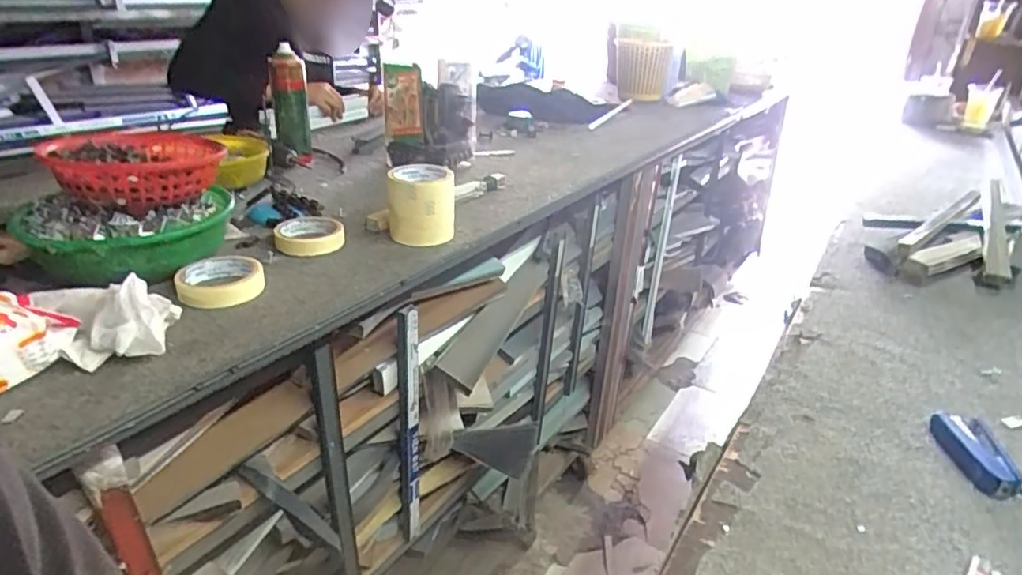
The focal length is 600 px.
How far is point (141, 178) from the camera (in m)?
0.694
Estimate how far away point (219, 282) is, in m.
0.707
